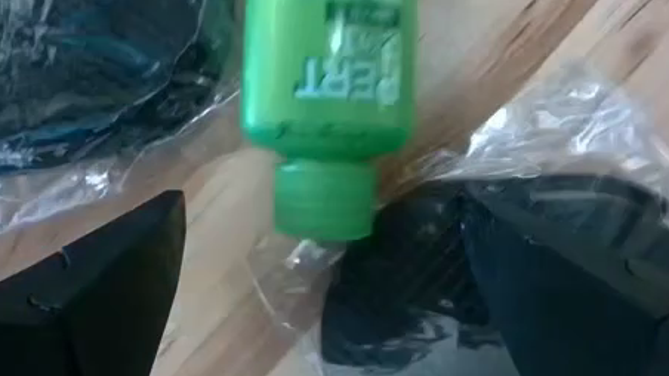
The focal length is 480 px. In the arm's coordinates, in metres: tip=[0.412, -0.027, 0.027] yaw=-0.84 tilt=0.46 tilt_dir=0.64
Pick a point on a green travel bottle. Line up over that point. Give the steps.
Green travel bottle: at (330, 30)
Spot straight below the gripper: (322, 221)
Error right in the picture ≈ -0.001 m
Error up in the picture ≈ 0.038 m
Picture right, in the arm's axes = (cos(yaw), sin(yaw)) = (cos(-0.84), sin(-0.84)) = (0.667, -0.745)
Picture up, in the arm's axes = (-sin(yaw), cos(yaw)) = (0.745, 0.667)
Move = error right × picture right + error up × picture up = -0.001 × (0.667, -0.745) + 0.038 × (0.745, 0.667) = (0.028, 0.026) m
Goal = tip + move = (0.412, -0.027) + (0.028, 0.026) = (0.440, -0.001) m
Length of the move = √(0.028² + 0.026²) = 0.038 m
Already lined up (within 0.02 m)? 0.038 ≥ 0.02, so no
